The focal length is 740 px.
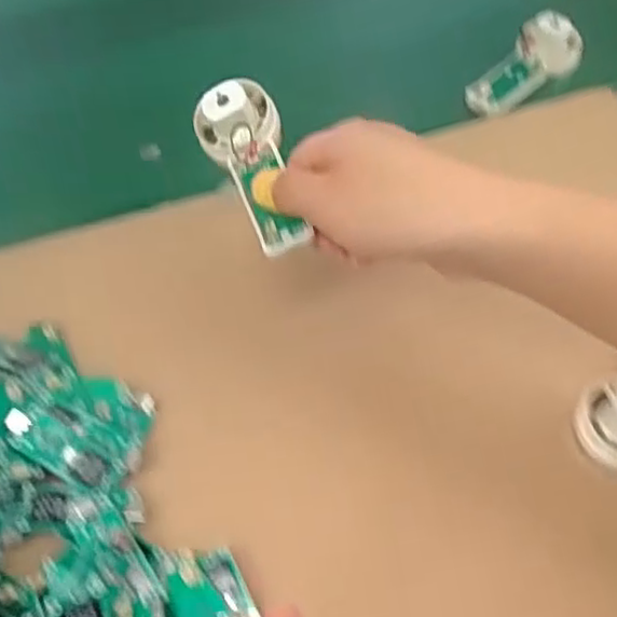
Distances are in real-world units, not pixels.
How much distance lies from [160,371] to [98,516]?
0.262ft

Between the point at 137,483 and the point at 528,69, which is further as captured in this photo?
the point at 528,69

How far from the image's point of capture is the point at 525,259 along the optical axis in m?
0.279

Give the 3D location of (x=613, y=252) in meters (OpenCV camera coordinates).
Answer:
(0.109, -0.020, 0.265)

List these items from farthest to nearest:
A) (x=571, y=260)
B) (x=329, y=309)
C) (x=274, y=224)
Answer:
(x=329, y=309) → (x=274, y=224) → (x=571, y=260)

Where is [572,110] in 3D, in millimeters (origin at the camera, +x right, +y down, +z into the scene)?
(159, -119, 448)

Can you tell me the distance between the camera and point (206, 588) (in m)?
0.293

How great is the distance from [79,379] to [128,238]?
0.115 metres

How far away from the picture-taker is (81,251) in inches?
16.64

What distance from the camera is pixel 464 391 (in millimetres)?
359

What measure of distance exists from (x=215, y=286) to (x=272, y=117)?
3.91 inches

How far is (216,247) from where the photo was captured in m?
0.425

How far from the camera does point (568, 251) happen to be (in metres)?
0.271

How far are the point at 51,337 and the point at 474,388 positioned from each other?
0.684 feet

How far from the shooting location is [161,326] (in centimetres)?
38.3

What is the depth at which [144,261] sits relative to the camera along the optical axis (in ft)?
1.373

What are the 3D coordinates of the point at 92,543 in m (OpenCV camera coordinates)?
(-0.087, 0.095, 0.297)

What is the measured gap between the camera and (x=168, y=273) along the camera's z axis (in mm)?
413

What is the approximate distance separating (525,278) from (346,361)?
0.120m

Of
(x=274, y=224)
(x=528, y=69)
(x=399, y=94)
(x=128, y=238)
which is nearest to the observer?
(x=274, y=224)

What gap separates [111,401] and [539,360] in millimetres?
203

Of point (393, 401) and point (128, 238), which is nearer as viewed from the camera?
point (393, 401)

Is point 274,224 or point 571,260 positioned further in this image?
point 274,224
